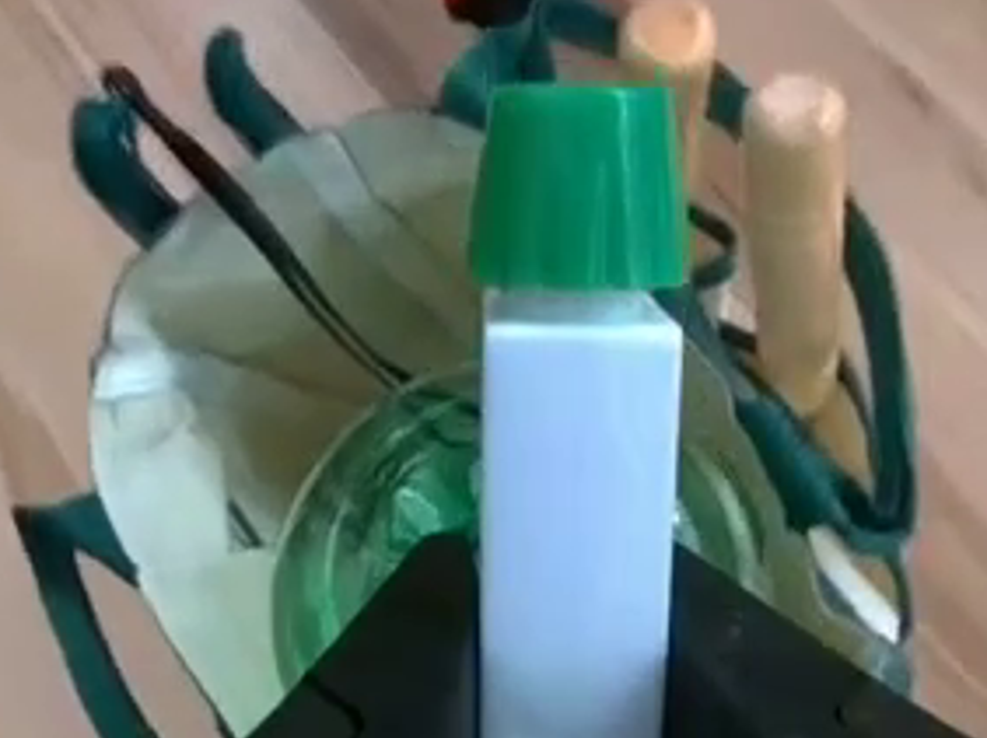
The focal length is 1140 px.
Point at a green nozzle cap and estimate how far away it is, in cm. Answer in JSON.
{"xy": [575, 211], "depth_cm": 7.8}
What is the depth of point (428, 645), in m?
0.08
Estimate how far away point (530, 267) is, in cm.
7.9
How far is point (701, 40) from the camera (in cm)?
19.6
